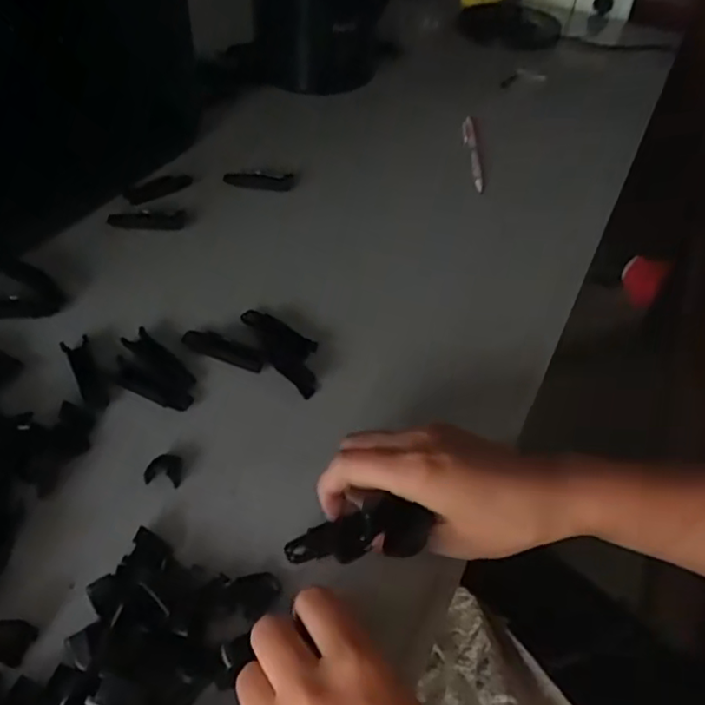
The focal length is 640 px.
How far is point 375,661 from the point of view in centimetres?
26.2

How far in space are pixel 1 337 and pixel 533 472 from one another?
36.8 cm

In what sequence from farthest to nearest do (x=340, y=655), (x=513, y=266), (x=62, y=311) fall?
(x=513, y=266) > (x=62, y=311) > (x=340, y=655)

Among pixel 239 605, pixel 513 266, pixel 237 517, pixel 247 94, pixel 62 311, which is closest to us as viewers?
pixel 239 605

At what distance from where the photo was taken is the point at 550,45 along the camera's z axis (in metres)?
0.891

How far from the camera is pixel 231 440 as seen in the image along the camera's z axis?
1.309ft

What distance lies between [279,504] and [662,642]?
0.342 metres

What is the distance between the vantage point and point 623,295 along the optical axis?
127.0cm

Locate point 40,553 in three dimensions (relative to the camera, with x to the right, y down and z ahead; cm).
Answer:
(-16.7, 10.7, 33.9)

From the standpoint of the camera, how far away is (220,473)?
0.382m

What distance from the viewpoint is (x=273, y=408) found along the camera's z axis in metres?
0.422

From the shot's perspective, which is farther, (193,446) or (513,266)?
(513,266)

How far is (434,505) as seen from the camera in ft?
1.049

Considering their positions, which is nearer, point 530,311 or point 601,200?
point 601,200

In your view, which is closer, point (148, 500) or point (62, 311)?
point (148, 500)

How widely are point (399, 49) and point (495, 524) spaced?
77.3 centimetres

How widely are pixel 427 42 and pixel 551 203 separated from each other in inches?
15.89

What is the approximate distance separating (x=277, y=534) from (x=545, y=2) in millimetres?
1009

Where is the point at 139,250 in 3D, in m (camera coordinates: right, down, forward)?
(-0.177, -0.085, 0.527)

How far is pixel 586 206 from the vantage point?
1186 mm

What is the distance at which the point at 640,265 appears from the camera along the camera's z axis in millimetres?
1252

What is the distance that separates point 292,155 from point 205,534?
0.739 m

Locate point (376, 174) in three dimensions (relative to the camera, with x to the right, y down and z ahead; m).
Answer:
(0.041, -0.305, 1.086)
